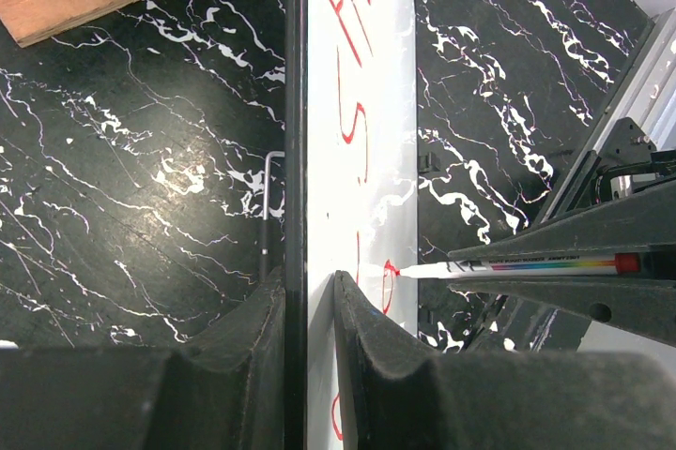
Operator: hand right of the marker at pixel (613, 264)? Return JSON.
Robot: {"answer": false}
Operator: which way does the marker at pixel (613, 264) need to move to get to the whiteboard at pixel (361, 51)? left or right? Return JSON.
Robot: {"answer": "left"}
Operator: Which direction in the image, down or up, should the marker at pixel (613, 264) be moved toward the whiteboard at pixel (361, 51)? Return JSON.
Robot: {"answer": "up"}
